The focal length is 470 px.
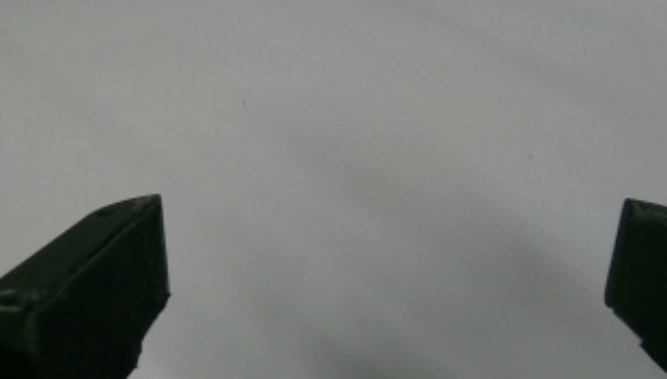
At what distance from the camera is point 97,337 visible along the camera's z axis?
0.069m

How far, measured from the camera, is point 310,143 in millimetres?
193

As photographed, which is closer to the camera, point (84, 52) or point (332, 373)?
point (332, 373)

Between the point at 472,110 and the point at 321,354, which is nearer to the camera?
the point at 321,354

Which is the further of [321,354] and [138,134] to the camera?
[138,134]

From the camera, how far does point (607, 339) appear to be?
14.4 cm

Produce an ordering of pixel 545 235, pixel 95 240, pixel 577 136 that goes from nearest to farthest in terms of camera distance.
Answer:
pixel 95 240
pixel 545 235
pixel 577 136

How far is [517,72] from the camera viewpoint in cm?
20.9

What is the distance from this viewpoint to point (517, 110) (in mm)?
196

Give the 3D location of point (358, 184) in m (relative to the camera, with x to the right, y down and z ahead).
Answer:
(0.010, -0.002, 0.180)

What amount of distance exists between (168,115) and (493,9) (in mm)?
167

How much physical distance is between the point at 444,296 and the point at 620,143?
3.92 inches

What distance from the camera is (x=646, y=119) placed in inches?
7.46

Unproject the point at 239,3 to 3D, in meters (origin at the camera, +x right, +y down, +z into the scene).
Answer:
(-0.049, -0.099, 0.245)

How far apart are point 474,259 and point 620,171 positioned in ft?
0.232

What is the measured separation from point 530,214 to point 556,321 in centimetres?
3.9

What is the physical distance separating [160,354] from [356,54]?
5.92 inches

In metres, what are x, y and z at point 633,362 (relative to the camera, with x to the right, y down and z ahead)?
(0.090, 0.052, 0.140)

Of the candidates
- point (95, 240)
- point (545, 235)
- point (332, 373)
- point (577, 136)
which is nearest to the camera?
point (95, 240)

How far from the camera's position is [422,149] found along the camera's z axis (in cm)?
18.8

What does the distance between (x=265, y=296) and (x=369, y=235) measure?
41mm

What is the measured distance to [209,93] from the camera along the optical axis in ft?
0.691

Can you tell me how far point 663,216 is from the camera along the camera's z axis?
80 mm
